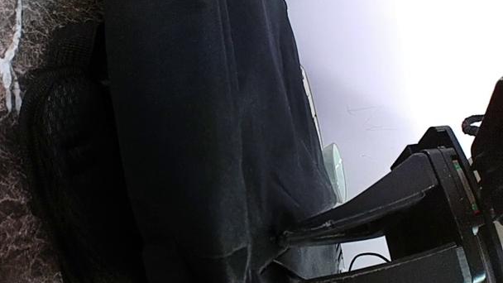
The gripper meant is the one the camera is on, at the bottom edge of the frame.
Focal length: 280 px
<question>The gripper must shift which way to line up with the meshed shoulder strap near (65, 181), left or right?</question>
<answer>Left!</answer>
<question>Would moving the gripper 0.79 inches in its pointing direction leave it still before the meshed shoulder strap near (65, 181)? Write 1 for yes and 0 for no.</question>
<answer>1</answer>
